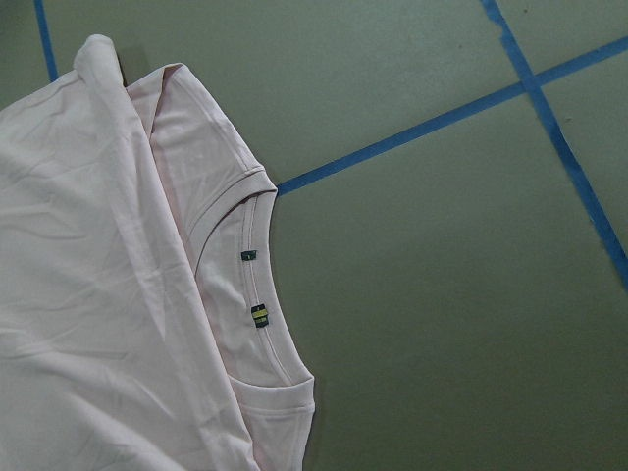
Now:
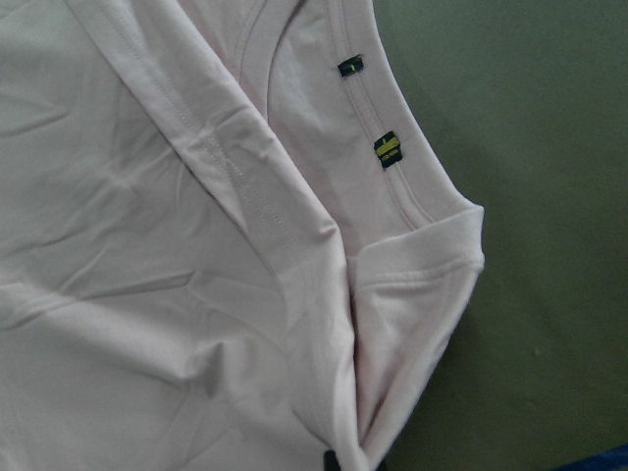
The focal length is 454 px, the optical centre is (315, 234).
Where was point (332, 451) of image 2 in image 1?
out of view
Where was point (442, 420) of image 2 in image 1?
out of view
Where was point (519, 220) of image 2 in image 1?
out of view
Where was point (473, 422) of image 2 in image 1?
out of view
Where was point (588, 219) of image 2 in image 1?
out of view
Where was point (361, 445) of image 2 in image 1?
out of view
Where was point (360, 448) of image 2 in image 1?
out of view
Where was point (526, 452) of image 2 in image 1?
out of view
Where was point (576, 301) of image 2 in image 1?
out of view
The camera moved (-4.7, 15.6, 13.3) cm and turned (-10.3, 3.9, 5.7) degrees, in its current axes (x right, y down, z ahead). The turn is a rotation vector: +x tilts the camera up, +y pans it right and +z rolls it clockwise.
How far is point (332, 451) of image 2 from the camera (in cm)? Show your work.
Same point in image 1: out of view, so can't triangulate
Depth ≈ 20.3 cm
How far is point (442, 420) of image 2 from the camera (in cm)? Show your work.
Same point in image 1: out of view, so can't triangulate
Depth ≈ 22.4 cm
